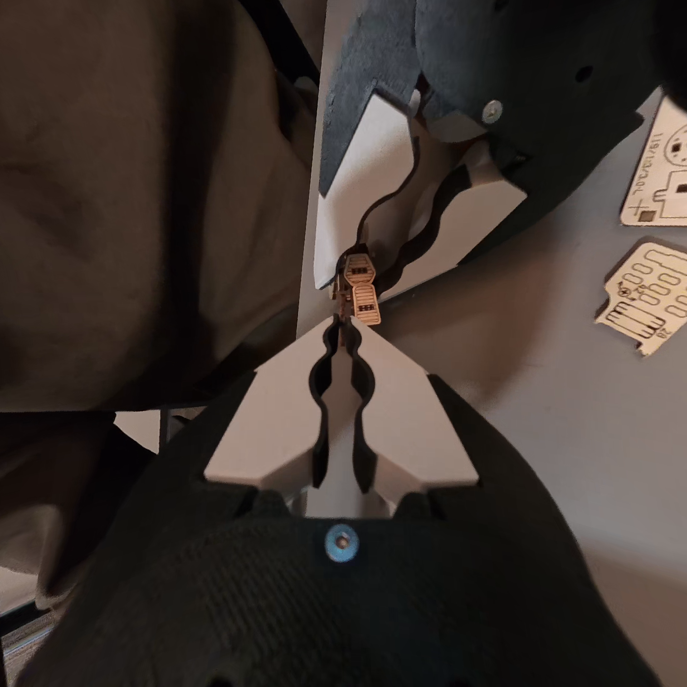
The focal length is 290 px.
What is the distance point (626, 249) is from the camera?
0.122m

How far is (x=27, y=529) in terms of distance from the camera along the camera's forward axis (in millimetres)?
209

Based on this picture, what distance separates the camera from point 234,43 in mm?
244

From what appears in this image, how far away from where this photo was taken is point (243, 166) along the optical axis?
9.86 inches

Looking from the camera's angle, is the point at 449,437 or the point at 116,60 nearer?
the point at 449,437

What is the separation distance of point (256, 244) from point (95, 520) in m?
0.265

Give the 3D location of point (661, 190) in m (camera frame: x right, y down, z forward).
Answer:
(0.126, -0.061, 0.114)

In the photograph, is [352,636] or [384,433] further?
[384,433]

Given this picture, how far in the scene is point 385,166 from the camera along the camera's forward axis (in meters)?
0.111

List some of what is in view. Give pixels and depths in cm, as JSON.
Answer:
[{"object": "grey tabletop", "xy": [557, 371], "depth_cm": 13.7}]

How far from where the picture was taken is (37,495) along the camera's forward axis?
0.685ft

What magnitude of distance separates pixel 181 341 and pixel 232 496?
26.8 cm

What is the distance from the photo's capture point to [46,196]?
0.195 m

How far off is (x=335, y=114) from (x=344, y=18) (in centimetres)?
20.7

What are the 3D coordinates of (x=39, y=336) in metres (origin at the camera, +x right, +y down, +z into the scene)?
(-0.219, -0.005, 0.208)

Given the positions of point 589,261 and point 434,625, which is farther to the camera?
point 589,261

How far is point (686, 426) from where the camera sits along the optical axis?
112 millimetres

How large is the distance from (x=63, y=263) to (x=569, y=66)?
0.294m
